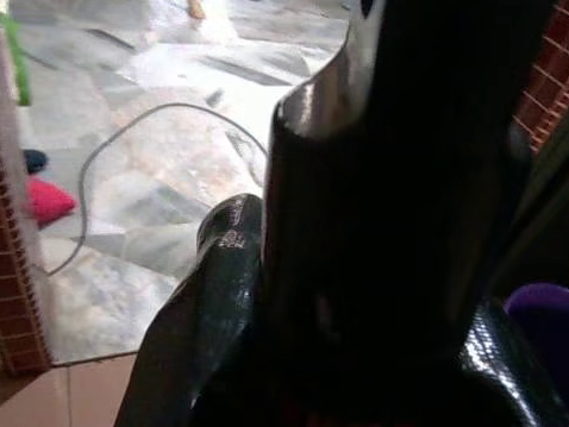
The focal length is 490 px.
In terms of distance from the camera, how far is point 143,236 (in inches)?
43.39

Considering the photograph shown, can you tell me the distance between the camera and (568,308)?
86.1 centimetres

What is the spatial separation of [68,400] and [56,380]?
45 mm

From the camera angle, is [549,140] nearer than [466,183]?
No

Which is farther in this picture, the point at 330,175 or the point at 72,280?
the point at 72,280

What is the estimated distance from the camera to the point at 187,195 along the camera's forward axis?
48.11 inches

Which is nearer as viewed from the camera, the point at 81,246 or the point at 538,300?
the point at 538,300

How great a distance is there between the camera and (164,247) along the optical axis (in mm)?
1094

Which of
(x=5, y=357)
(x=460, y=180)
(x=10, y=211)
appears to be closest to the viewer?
(x=460, y=180)

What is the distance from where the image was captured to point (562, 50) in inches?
32.64

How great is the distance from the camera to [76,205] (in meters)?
1.12

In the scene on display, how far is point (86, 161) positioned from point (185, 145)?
265 mm

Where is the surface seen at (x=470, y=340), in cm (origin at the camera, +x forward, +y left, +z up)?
(6.5, -2.5, -1.7)

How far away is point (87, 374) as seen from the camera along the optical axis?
875 mm

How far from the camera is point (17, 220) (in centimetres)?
61.8

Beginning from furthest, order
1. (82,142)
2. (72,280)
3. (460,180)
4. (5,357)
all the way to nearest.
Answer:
(82,142), (72,280), (5,357), (460,180)

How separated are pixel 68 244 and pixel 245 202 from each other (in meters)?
1.06

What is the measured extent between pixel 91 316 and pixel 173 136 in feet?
1.98

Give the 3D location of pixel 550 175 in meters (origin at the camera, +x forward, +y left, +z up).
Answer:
(0.970, -0.536, 0.077)

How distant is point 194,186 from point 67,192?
11.92 inches

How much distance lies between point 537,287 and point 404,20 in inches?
35.96

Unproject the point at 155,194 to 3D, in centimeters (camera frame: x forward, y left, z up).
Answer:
(120.1, 32.2, 4.8)

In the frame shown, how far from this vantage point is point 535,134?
898 millimetres
